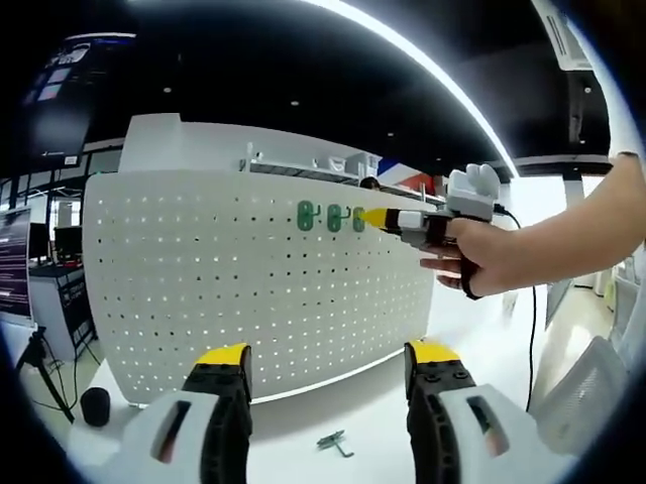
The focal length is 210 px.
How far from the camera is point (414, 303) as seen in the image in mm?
474

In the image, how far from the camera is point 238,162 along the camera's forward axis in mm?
2465

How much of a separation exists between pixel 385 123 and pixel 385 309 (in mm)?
3081

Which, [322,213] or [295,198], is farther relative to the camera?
[322,213]

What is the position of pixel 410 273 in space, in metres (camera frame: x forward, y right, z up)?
(0.454, 0.190, -0.062)

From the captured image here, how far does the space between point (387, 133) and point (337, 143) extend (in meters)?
0.829

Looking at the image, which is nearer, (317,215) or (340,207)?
(317,215)

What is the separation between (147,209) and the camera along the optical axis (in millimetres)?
197

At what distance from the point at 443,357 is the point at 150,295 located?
31.2cm

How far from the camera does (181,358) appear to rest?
22.3cm

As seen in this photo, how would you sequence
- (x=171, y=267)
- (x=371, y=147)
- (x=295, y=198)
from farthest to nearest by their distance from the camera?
(x=371, y=147) → (x=295, y=198) → (x=171, y=267)

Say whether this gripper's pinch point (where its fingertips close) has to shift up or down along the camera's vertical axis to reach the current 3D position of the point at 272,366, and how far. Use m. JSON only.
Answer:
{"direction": "down", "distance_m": 0.144}

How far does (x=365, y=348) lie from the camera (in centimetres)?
40.1

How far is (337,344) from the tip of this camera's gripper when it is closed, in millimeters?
270

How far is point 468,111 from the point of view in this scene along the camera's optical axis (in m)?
1.756

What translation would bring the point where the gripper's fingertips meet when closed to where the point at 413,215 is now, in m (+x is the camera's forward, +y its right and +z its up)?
(0.120, 0.109, 0.088)

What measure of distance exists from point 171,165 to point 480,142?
16.127 feet

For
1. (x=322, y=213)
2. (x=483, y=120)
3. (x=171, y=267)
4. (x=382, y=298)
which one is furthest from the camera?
(x=483, y=120)

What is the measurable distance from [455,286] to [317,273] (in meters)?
0.210

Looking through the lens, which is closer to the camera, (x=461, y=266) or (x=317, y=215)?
(x=461, y=266)

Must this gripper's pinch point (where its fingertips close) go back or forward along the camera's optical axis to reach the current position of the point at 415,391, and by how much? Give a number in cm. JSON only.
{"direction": "back", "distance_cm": 5.4}

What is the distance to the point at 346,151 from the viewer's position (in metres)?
3.340

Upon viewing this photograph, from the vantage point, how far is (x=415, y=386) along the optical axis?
0.072 m

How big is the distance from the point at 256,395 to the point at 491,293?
0.379m

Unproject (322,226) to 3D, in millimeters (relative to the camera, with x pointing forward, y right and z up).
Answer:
(329, -6, 31)

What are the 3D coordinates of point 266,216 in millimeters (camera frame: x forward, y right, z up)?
(283, -81, 41)

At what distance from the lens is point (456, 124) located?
247.6 cm
